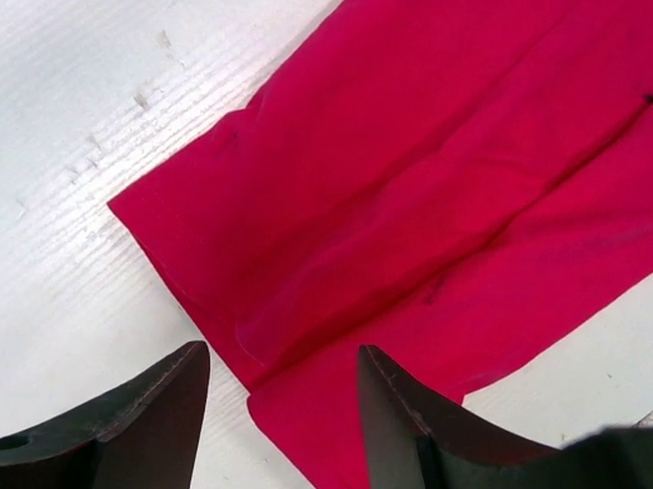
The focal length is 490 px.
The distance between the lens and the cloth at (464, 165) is 0.25 metres.
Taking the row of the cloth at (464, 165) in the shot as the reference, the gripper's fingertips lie below it.
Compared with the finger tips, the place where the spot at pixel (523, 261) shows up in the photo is higher.
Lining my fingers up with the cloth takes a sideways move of 0.09 metres right.
